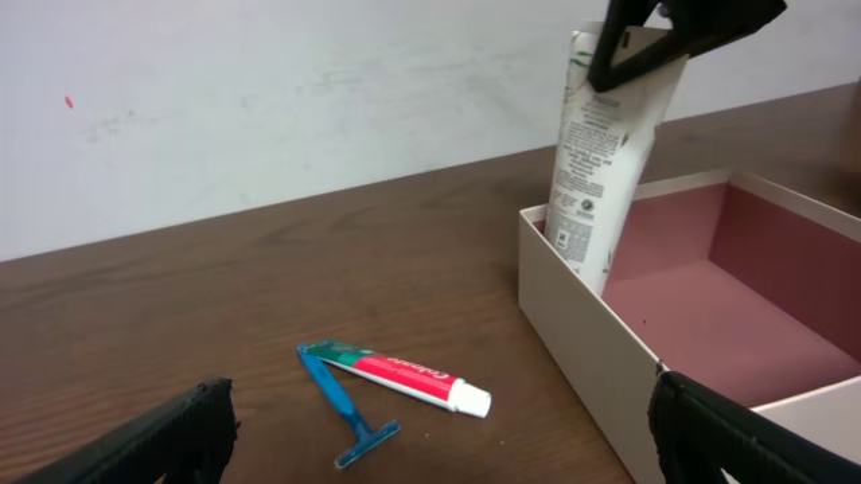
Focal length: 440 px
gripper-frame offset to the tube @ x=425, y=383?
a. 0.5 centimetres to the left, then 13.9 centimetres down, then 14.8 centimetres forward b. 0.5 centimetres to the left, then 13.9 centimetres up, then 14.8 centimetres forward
a

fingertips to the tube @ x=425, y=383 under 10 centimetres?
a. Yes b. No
b

